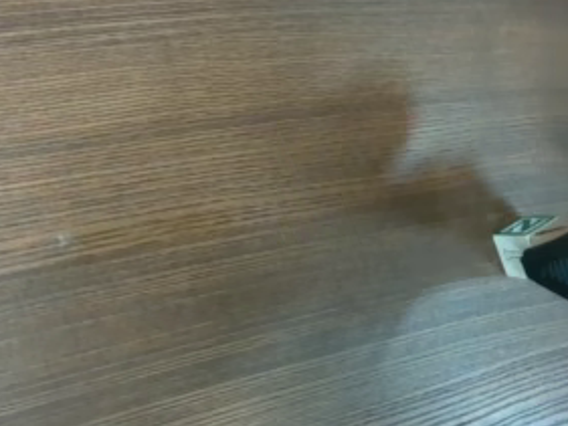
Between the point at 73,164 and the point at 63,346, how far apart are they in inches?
3.43

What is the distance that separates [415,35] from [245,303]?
19.1 centimetres

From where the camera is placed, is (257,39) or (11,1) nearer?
(11,1)

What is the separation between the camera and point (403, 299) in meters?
0.389

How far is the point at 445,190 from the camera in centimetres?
40.3

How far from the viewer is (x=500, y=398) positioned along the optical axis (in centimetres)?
41.6

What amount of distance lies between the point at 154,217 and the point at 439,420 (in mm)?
213

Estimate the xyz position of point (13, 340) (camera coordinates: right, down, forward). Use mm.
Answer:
(-126, 59, 301)

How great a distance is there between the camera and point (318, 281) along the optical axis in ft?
1.200

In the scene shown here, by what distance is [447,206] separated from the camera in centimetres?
40.4

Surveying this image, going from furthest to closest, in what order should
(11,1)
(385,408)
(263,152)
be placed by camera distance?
(385,408) > (263,152) > (11,1)

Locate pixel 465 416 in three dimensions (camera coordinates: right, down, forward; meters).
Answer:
(0.113, 0.127, 0.405)

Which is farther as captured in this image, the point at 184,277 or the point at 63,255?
the point at 184,277

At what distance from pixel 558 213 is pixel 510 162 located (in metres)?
0.053

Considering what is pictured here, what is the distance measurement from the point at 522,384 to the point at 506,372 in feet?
0.054

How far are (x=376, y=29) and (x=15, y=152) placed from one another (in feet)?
0.698

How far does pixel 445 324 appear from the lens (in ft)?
1.314

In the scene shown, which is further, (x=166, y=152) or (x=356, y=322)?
(x=356, y=322)

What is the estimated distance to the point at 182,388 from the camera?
33.3 cm

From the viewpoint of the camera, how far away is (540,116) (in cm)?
43.6

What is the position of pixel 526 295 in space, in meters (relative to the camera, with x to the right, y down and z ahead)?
(0.158, 0.054, 0.428)

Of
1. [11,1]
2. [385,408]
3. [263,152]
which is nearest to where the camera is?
[11,1]

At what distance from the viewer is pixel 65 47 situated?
1.030 ft
